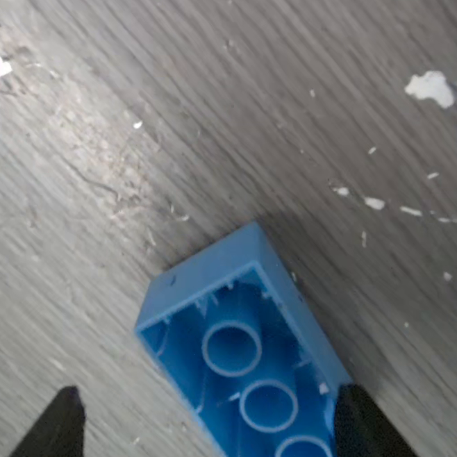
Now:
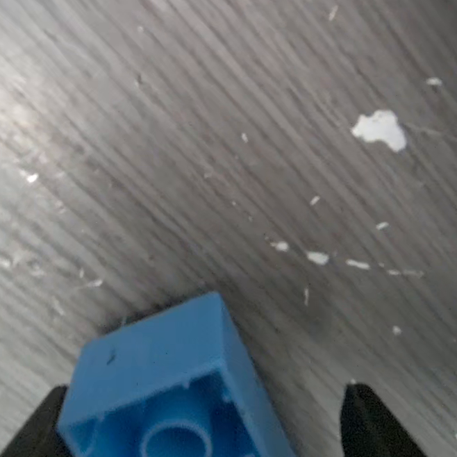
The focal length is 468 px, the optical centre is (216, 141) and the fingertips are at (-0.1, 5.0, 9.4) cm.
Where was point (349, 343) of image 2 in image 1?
[403, 287]
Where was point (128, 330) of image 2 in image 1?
[199, 253]
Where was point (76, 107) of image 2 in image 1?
[175, 67]
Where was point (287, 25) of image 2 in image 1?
out of view
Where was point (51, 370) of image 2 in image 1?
[141, 295]
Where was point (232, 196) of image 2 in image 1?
[300, 145]
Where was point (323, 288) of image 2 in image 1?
[380, 232]
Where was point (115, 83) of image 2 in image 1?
[208, 46]
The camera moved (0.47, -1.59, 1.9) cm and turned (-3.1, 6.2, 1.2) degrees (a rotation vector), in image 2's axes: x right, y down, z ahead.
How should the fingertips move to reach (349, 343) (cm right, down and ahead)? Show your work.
Match in image 1: (403, 287)
Lens distortion: small
Corrected for the turn = (403, 287) rotated by (3.1, -6.2, -1.2) degrees = (347, 252)
Disparity in y = 252 - 343 = -91 px
Pixels from centre = 252 - 141 = 111 px
Depth = (focal length * move down - pixels from centre * move ahead) / disparity = (468 * (-1.59) - 111 * 1.9) / (-91) = (-744.12 - 210.9) / (-91) = -955.02 / (-91) = 10.5 cm
Right of the camera: about 3.0 cm
Down from the camera: about 4.3 cm
Offset = (right, down, depth) - fingertips = (3.0, 4.3, 10.5) - (-0.1, 5.0, 9.4) = (3.1, -0.7, 1.1) cm
If I closed now, would that point be between the fingertips? maybe
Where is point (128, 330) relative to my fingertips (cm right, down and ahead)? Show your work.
Match in image 1: (199, 253)
Lens distortion: small
Corrected for the turn = (199, 253) rotated by (3.1, -6.2, -1.2) degrees = (150, 228)
Disparity in y = 228 - 330 = -102 px
Pixels from centre = 228 - 141 = 87 px
Depth = (focal length * move down - pixels from centre * move ahead) / disparity = (468 * (-1.59) - 87 * 1.9) / (-102) = (-744.12 - 165.3) / (-102) = -909.42 / (-102) = 8.9 cm
Right of the camera: about -1.7 cm
Down from the camera: about 3.4 cm
Offset = (right, down, depth) - fingertips = (-1.7, 3.4, 8.9) - (-0.1, 5.0, 9.4) = (-1.6, -1.6, -0.5) cm
If I closed now, would that point be between the fingertips? maybe
